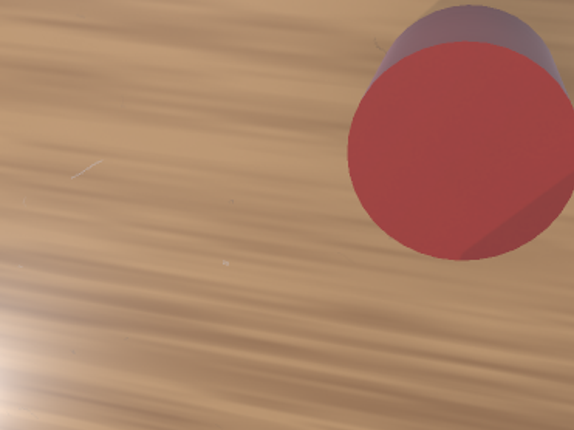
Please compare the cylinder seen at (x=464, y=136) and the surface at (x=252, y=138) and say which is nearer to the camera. the cylinder seen at (x=464, y=136)
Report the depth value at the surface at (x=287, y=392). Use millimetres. approx. 246 mm
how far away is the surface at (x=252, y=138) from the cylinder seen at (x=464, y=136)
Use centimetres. approx. 7.5 cm
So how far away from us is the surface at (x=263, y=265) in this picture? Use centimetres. approx. 23.2 cm
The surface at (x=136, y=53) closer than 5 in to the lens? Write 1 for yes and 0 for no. 0
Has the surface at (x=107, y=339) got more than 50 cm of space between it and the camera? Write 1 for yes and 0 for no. 0
